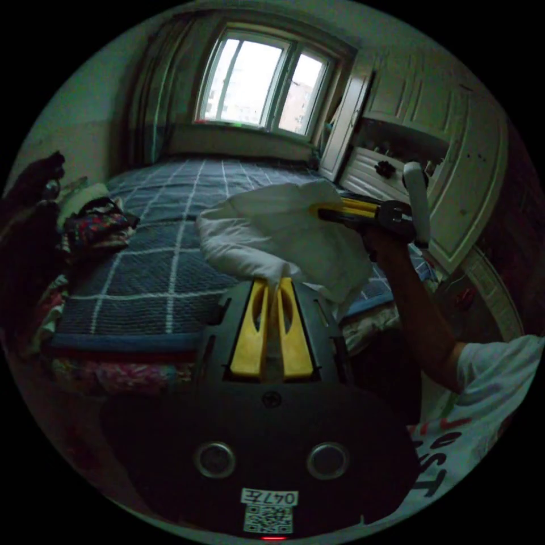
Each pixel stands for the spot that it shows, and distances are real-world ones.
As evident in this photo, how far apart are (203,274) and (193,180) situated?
3.091ft

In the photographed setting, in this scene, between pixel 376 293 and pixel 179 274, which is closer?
pixel 179 274

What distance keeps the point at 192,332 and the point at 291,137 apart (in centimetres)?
270.2

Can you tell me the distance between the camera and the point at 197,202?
2.297 ft

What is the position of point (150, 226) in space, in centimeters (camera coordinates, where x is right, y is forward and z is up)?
(-49.3, 50.2, 19.9)

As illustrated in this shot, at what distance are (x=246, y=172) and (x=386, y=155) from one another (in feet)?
5.043

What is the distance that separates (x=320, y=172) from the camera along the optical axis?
2.035 metres

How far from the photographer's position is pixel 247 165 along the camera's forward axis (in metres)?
1.589

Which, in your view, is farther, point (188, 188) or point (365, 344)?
point (188, 188)

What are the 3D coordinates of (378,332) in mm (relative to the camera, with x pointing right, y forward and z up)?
(368, 475, -197)

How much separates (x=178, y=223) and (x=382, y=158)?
1962 millimetres

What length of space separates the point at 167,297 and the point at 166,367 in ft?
0.546

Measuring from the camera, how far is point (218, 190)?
2.876ft

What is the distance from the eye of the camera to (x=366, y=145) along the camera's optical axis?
53.80 inches

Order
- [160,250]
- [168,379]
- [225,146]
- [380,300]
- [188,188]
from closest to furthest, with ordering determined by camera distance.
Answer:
[168,379] < [160,250] < [380,300] < [188,188] < [225,146]

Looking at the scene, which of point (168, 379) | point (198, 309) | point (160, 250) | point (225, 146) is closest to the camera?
point (168, 379)

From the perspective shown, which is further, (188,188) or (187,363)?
(188,188)

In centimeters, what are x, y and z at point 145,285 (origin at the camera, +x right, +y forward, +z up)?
(-33.8, 33.8, -2.3)

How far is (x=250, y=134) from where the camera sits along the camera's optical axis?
1637 millimetres

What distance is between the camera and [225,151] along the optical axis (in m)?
1.703

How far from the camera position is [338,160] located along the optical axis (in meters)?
1.653

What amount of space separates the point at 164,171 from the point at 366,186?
2.060m

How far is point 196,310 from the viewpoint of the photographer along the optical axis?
0.346 metres
